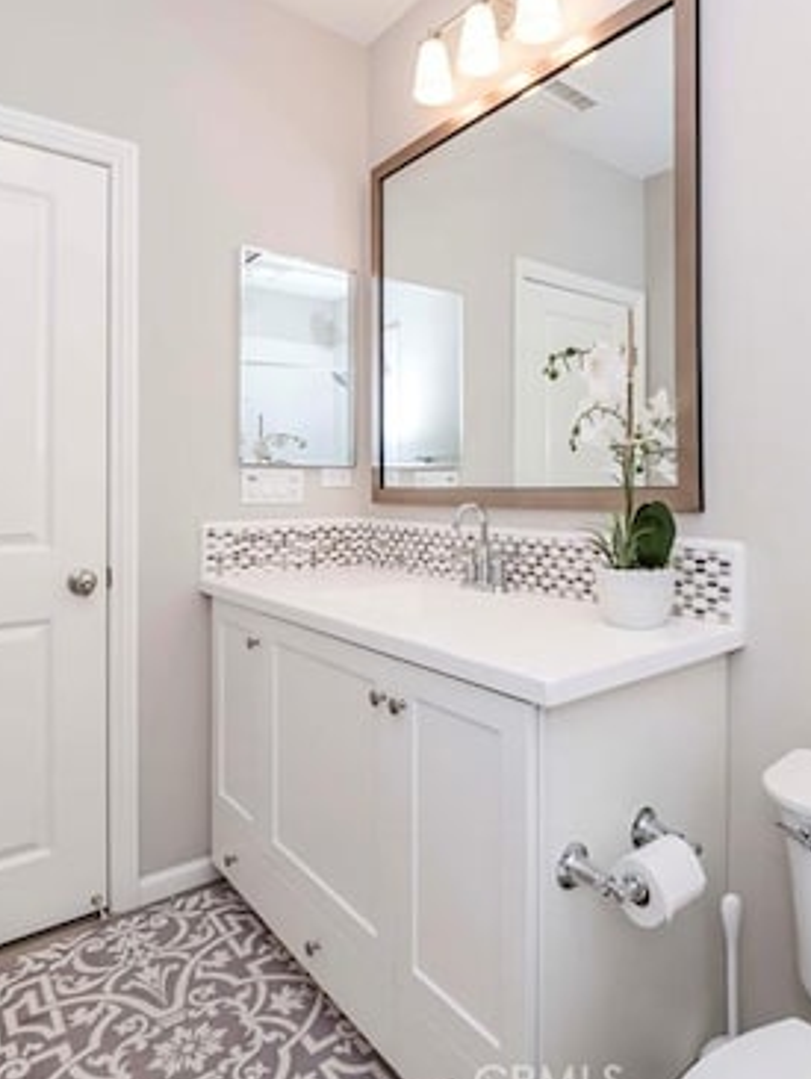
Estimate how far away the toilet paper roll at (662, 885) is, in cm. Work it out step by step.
Endpoints: (661, 834), (661, 926)
Physical span ≈ 12.6 cm
Span in the image = 926 − 834 = 92 px
Focal length ≈ 690 px
Distance from the camera = focal length × physical span ÷ span in the image = 690 × 12.6 ÷ 92 = 94.5 cm
